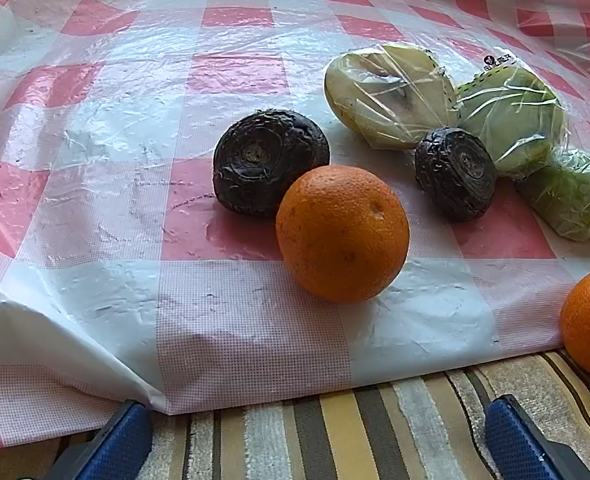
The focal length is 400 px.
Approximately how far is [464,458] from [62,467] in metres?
0.104

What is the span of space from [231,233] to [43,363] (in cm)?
7.7

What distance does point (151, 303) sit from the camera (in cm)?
11.5

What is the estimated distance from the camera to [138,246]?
5.10 inches

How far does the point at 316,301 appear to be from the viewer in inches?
4.90

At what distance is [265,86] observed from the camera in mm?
211

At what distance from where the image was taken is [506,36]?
1.434 ft

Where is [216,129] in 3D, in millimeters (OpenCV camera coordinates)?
(-36, -52, 180)

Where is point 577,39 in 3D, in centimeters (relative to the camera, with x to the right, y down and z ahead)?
(43.3, -33.8, 45.9)

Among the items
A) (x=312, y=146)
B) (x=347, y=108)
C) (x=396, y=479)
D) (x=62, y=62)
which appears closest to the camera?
(x=396, y=479)

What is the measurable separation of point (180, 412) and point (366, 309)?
0.065 meters

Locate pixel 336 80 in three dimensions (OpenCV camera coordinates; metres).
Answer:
(0.018, -0.075, 0.176)

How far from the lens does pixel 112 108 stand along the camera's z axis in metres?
0.185

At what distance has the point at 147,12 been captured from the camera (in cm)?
28.8

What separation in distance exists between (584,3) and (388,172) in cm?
61.1

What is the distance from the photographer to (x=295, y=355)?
0.111m

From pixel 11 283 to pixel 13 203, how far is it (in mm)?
57

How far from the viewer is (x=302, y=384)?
10.7 cm

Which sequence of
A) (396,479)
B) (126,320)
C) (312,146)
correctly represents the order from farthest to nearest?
1. (312,146)
2. (126,320)
3. (396,479)

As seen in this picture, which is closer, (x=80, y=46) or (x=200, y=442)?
(x=200, y=442)

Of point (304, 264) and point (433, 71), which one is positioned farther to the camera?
point (433, 71)

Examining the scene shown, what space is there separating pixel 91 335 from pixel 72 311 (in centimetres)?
1.2

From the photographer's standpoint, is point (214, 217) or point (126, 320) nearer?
point (126, 320)
